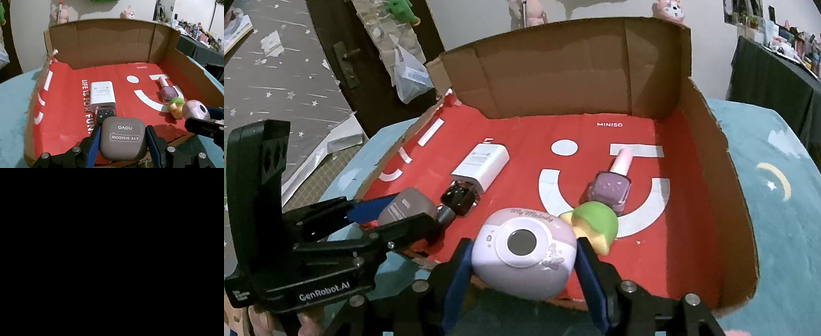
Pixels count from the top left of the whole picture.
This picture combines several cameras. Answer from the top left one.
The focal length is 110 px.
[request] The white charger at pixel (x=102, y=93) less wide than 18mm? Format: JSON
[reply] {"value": false}
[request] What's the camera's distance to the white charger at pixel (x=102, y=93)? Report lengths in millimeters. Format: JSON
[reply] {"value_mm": 193}
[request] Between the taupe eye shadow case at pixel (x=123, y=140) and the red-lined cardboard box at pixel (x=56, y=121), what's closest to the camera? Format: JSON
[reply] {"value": "taupe eye shadow case"}
